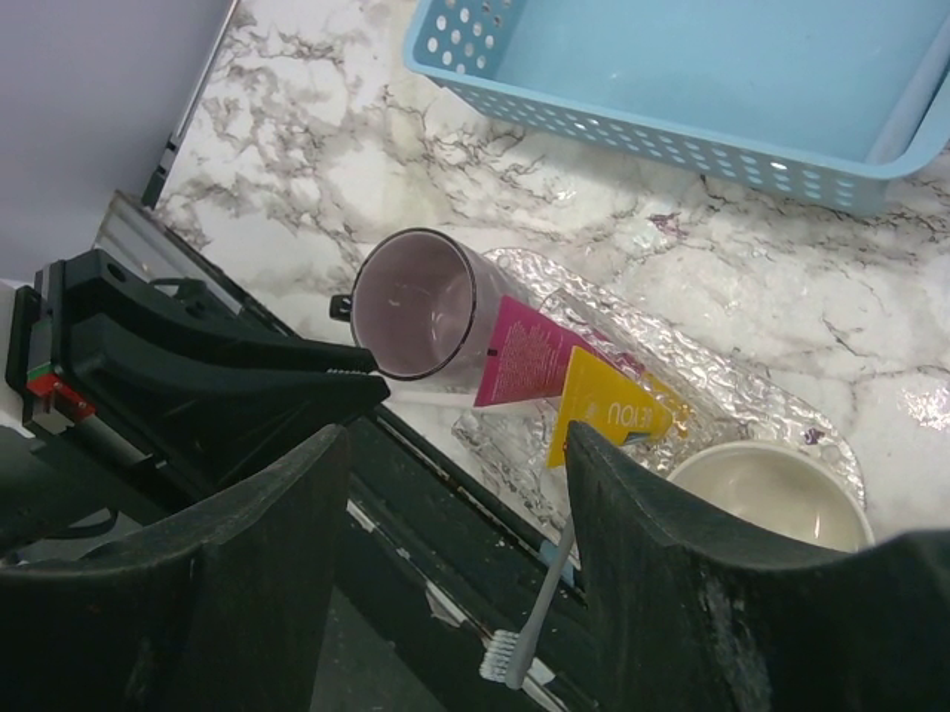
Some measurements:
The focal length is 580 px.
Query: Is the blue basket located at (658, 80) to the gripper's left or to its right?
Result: right
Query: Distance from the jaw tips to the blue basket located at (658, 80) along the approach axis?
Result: ~0.290 m
